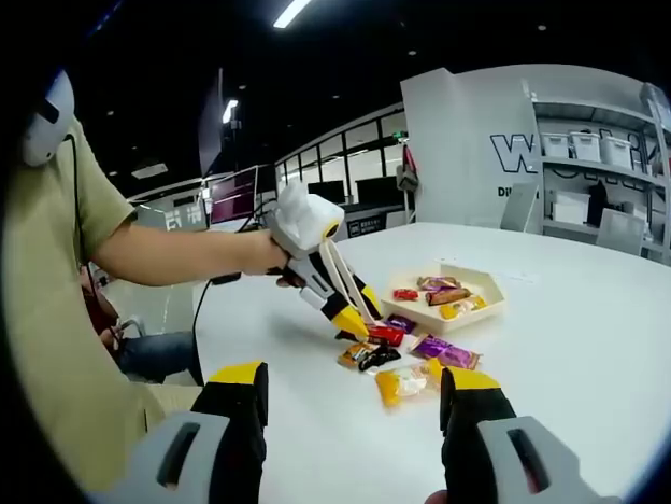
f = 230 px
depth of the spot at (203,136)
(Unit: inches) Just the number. 35.4
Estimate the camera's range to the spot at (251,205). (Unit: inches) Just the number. 35.1
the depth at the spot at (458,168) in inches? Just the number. 87.5
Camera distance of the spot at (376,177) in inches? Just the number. 146.3
